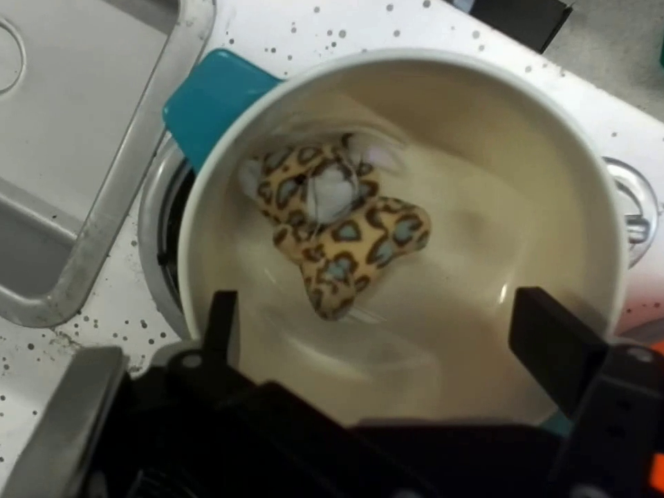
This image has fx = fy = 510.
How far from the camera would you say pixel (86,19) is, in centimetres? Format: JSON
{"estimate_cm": 27.5}
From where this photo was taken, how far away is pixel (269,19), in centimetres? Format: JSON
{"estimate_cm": 20.9}
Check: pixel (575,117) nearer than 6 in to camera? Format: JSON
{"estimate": false}
